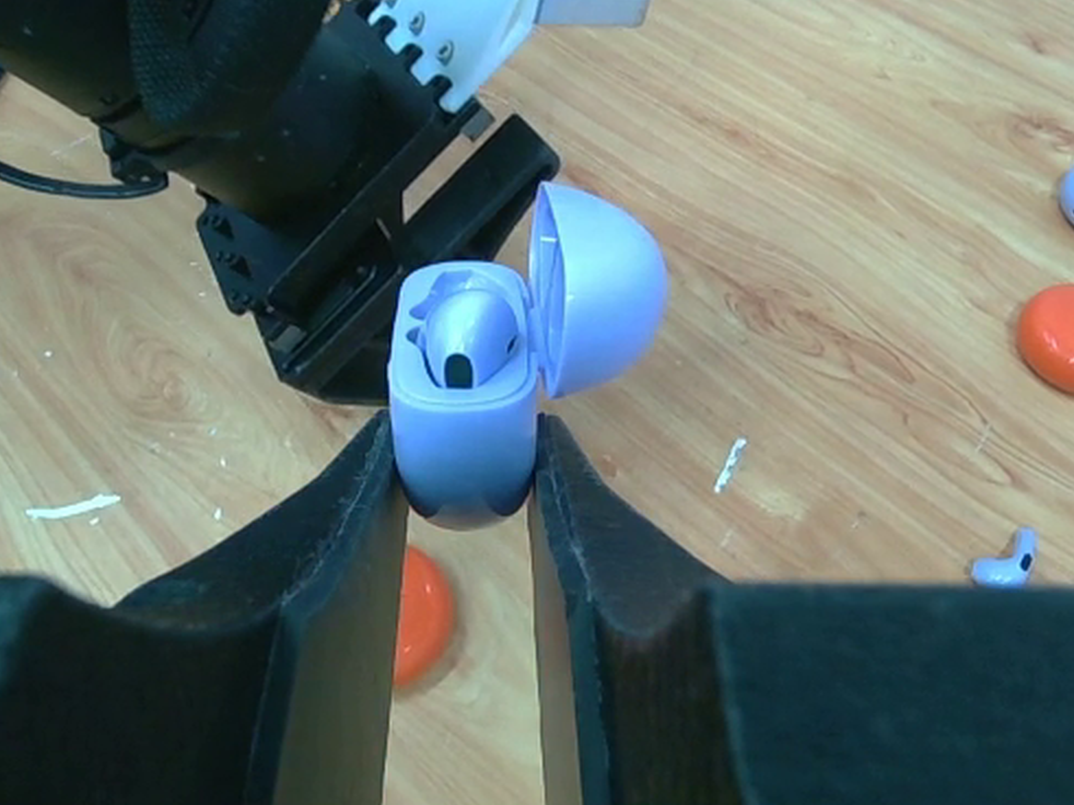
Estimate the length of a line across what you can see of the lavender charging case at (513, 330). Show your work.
Actual size ~ 4.7 cm
Endpoints: (398, 474), (613, 206)
Apparent size = sqrt((613 - 398)**2 + (474 - 206)**2) = 344 px
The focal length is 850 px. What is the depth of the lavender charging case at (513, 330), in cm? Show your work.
Distance = focal length * actual size / apparent size = 850 * 4.7 / 344 = 11.6 cm
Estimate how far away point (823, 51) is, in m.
0.459
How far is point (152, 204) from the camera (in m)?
0.399
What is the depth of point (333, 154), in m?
0.224
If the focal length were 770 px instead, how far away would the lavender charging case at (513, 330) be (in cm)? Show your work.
Distance = focal length * actual size / apparent size = 770 * 4.7 / 344 = 10.5 cm
